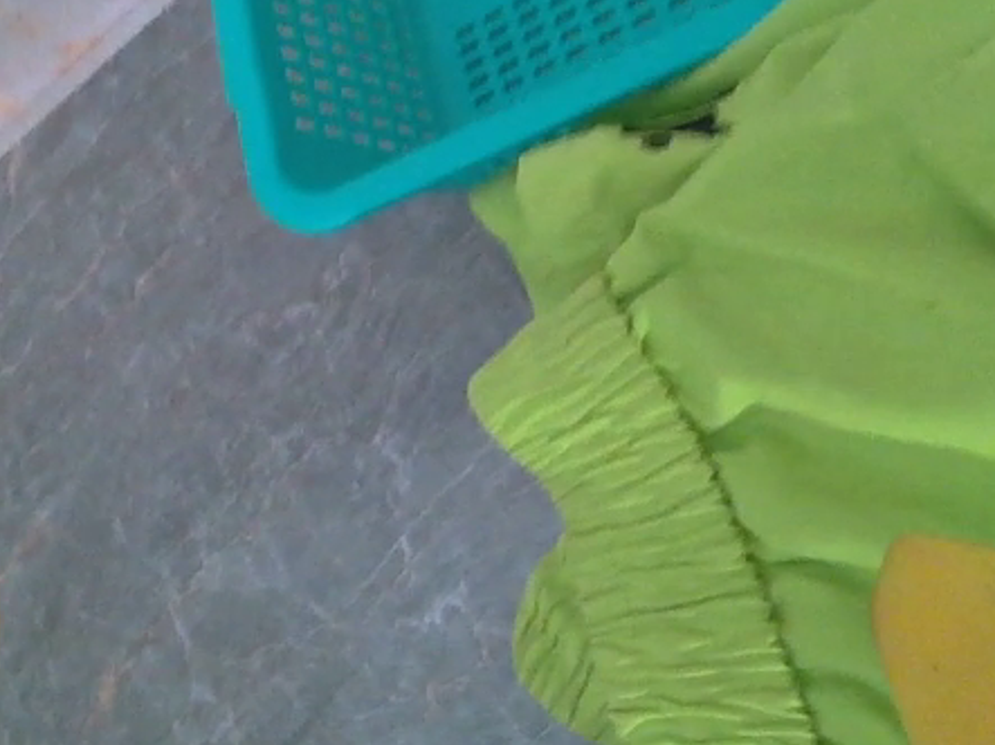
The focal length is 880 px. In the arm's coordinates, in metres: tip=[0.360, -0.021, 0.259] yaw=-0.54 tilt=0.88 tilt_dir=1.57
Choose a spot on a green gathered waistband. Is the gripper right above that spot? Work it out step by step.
Green gathered waistband: at (670, 613)
Where the gripper would land: (729, 531)
Error right in the image ≈ -0.015 m
Error up in the image ≈ -0.018 m
Image right, in the arm's axes = (cos(yaw), sin(yaw)) = (cos(-0.54), sin(-0.54)) = (0.858, -0.514)
Image up, in the arm's axes = (-sin(yaw), cos(yaw)) = (0.514, 0.858)
Move = error right × image right + error up × image up = -0.015 × (0.858, -0.514) + (-0.018) × (0.514, 0.858) = (-0.022, -0.008) m
New position = tip + move = (0.360, -0.021) + (-0.022, -0.008) = (0.338, -0.029) m
Distance to move = √((-0.022)² + (-0.008)²) = 0.023 m
Lined up (within 0.02 m)? 0.023 ≥ 0.02, so no
